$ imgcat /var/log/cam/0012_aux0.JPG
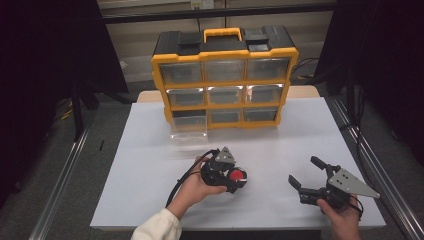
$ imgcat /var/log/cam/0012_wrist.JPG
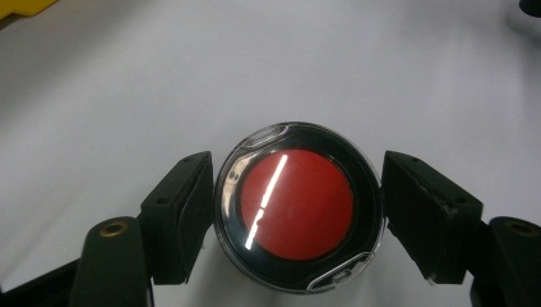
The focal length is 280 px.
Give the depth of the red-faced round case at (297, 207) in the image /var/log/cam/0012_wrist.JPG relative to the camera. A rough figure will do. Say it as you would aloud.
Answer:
Nine centimetres
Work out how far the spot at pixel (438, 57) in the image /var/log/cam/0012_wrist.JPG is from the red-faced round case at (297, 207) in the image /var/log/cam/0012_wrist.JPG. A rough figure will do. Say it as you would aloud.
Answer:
Nineteen centimetres
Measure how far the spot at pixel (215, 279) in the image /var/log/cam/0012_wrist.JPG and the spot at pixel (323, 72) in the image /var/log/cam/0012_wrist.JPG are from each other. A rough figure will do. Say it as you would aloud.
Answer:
Fourteen centimetres
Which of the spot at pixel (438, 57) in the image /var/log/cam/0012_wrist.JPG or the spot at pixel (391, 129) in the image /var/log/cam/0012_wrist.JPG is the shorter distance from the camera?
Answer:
The spot at pixel (391, 129) in the image /var/log/cam/0012_wrist.JPG
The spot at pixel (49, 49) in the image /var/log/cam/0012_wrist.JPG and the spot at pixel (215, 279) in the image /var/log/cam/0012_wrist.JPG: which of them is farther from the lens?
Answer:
The spot at pixel (49, 49) in the image /var/log/cam/0012_wrist.JPG
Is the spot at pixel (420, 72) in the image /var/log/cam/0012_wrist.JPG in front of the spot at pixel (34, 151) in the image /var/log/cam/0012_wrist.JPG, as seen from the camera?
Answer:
No
